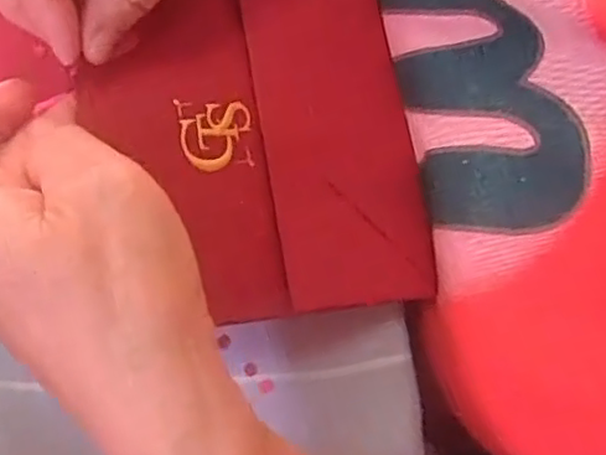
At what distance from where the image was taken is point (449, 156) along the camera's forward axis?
0.278 meters

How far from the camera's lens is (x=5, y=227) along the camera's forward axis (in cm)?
17.6

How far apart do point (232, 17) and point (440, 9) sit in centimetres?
7.9

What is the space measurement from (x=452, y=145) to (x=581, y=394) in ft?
0.310

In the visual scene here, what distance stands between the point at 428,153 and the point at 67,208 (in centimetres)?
15.5

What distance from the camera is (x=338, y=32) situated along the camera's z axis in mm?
296

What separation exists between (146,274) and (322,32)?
0.507 ft

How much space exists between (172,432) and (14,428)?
13.2 cm

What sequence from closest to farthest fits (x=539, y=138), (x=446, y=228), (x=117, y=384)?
(x=117, y=384)
(x=539, y=138)
(x=446, y=228)

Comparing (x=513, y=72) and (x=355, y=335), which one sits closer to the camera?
(x=513, y=72)

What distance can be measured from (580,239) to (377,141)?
0.088 m

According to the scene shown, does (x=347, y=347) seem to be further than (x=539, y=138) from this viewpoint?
Yes

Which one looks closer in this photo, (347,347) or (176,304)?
(176,304)

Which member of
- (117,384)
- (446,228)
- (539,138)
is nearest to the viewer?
(117,384)

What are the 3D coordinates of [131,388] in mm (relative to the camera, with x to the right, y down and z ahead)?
(-41, 39, 173)

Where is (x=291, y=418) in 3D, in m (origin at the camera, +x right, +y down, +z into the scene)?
(-0.005, 0.072, 0.283)

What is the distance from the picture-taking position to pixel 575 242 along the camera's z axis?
234 mm

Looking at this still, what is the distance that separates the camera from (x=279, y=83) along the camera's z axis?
11.06 inches

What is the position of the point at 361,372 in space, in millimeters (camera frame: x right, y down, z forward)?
(22, 56, 289)

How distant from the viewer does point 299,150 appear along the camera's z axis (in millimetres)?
280

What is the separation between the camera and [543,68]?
9.65 inches

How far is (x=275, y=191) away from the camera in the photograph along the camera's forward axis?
0.274 m

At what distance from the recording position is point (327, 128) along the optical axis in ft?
0.937
